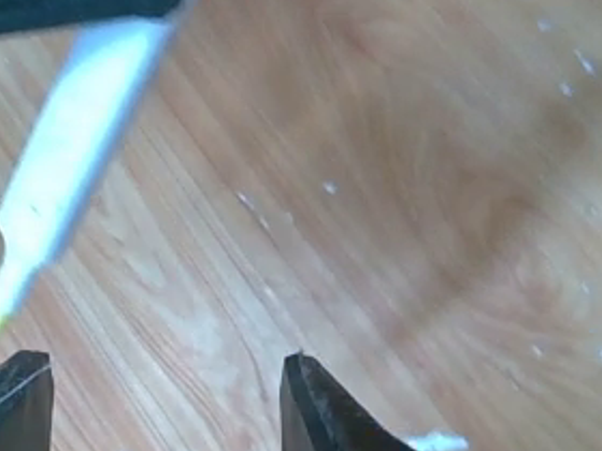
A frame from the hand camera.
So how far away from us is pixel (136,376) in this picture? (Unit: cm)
28 cm
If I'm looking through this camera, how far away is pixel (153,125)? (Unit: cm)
28 cm
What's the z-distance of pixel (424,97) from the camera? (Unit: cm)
26 cm
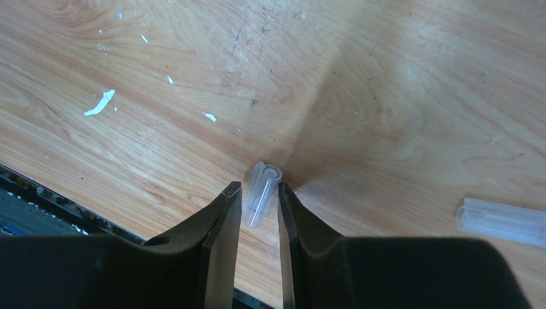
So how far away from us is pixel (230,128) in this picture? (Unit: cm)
14 cm
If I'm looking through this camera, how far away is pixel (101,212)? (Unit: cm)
22 cm
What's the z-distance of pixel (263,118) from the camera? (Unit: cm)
13 cm
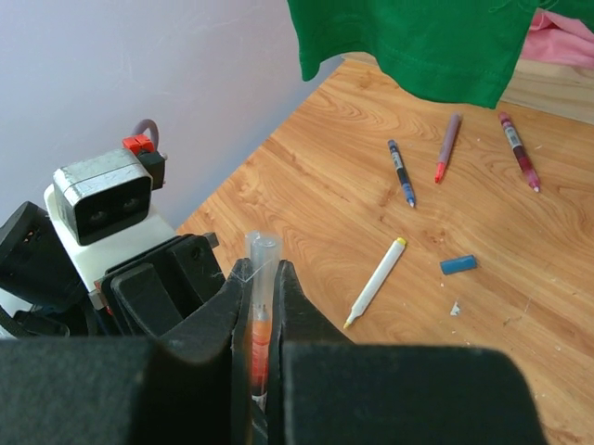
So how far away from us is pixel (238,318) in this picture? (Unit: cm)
9 cm
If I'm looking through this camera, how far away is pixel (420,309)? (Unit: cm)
38 cm
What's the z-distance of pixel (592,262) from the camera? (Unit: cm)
32 cm
